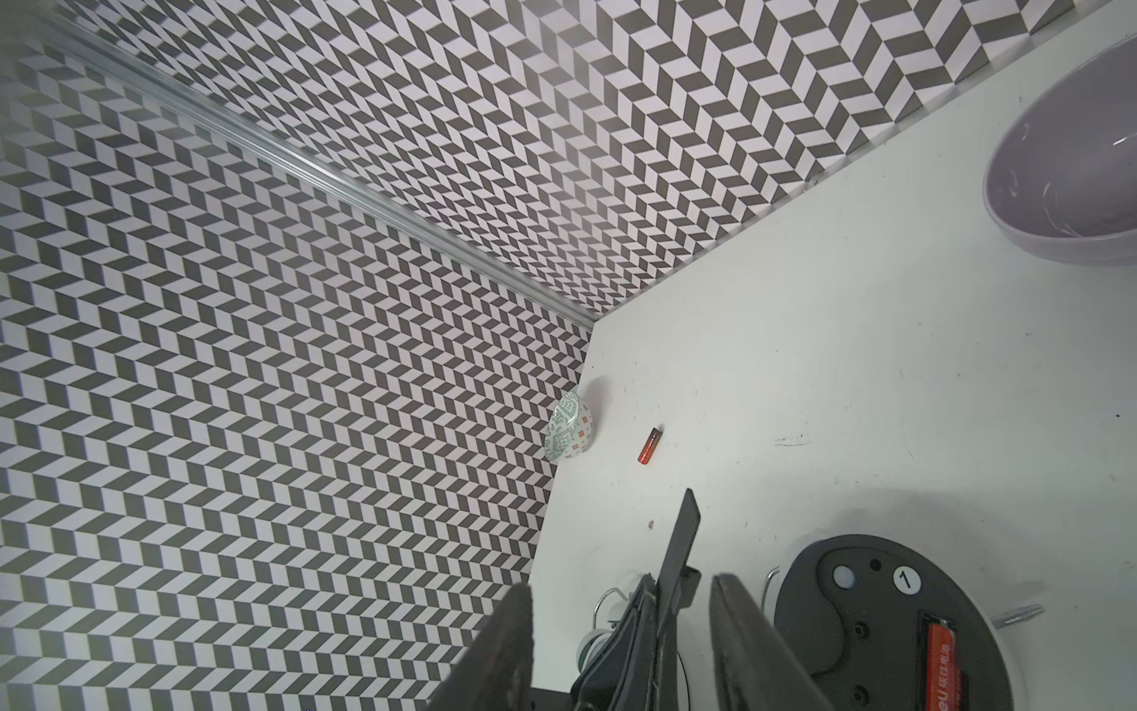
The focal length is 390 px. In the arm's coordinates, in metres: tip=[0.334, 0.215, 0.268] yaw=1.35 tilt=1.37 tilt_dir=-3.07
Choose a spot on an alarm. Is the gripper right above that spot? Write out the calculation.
Alarm: pixel (885, 628)
Where the gripper would land: (954, 684)
Gap right in the image ≈ -0.020 m
Gap up in the image ≈ 0.024 m
Image right, in the arm's axes = (cos(yaw), sin(yaw)) = (cos(1.35), sin(1.35)) = (0.219, 0.976)
Image up, in the arm's axes = (-sin(yaw), cos(yaw)) = (-0.976, 0.219)
Move = gap right * image right + gap up * image up = -0.020 * (0.219, 0.976) + 0.024 * (-0.976, 0.219) = (-0.028, -0.014) m
Goal = tip + move = (0.334, 0.215) + (-0.028, -0.014) = (0.306, 0.201) m
Distance to move = sqrt((-0.028)^2 + (-0.014)^2) = 0.031 m
Lined up (within 0.02 m)? 0.031 >= 0.02, so no
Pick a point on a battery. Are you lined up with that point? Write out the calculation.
Battery: pixel (649, 444)
Where the gripper would land: (954, 684)
Gap right in the image ≈ -0.221 m
Gap up in the image ≈ 0.254 m
Image right, in the arm's axes = (cos(yaw), sin(yaw)) = (cos(1.35), sin(1.35)) = (0.219, 0.976)
Image up, in the arm's axes = (-sin(yaw), cos(yaw)) = (-0.976, 0.219)
Move = gap right * image right + gap up * image up = -0.221 * (0.219, 0.976) + 0.254 * (-0.976, 0.219) = (-0.296, -0.160) m
Goal = tip + move = (0.334, 0.215) + (-0.296, -0.160) = (0.038, 0.055) m
Distance to move = sqrt((-0.296)^2 + (-0.160)^2) = 0.336 m
Lined up (within 0.02 m)? 0.336 >= 0.02, so no
